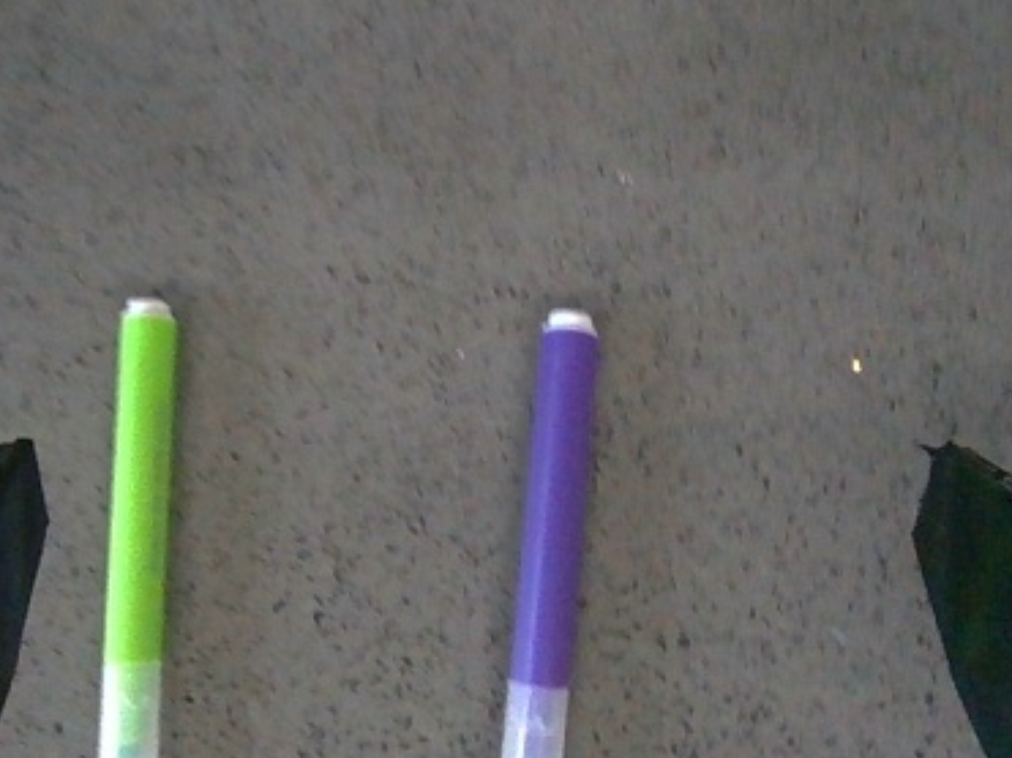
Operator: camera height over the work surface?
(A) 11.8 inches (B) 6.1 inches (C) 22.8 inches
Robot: A
